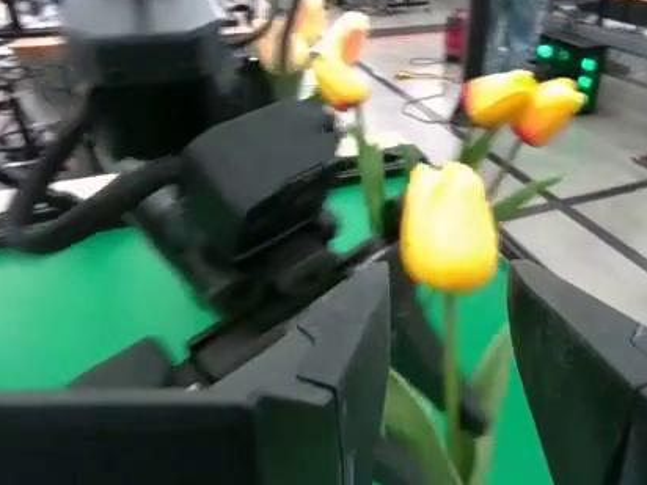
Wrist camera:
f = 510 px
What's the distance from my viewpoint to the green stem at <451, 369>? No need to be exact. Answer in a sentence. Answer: The green stem at <451, 369> has a depth from the camera of 20 centimeters.
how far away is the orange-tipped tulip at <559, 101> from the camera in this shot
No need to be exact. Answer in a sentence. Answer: The z-distance from the camera to the orange-tipped tulip at <559, 101> is 31 centimeters.
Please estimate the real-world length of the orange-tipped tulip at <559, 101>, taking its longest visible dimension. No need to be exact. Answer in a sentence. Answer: The overall length of the orange-tipped tulip at <559, 101> works out to 5 centimeters.
